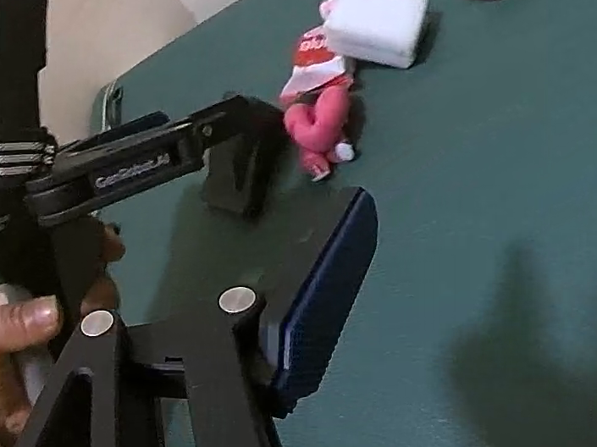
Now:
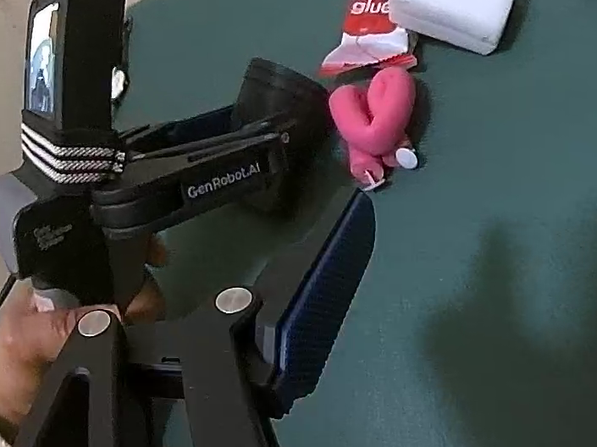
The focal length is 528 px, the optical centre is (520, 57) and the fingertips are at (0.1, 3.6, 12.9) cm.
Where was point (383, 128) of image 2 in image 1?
[324, 128]
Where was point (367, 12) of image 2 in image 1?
[313, 48]
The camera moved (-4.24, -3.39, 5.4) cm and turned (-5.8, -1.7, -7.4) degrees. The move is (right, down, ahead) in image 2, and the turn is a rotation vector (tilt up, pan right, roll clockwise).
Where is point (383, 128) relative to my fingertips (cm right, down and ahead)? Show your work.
Match in image 1: (324, 128)
Lens distortion: small
Corrected for the turn = (324, 128) rotated by (5.8, 1.7, 7.4) degrees = (339, 49)
Parallax in y = 49 − 128 = -79 px
Pixels from centre = 49 − 57 = -8 px
Depth = (focal length × move down − pixels from centre × move ahead) ÷ parallax = (528 × (-3.39) − (-8) × 5.4) ÷ (-79) = (-1789.92 − (-43.2)) ÷ (-79) = -1746.72 ÷ (-79) = 22.1 cm
Right of the camera ≈ -5.9 cm
Down from the camera ≈ 3.1 cm
From the fingertips = (right, down, depth) − fingertips = (-5.9, 3.1, 22.1) − (0.1, 3.6, 12.9) = (-6.0, -0.5, 9.2) cm
Would closing now pinch that exact spot? no
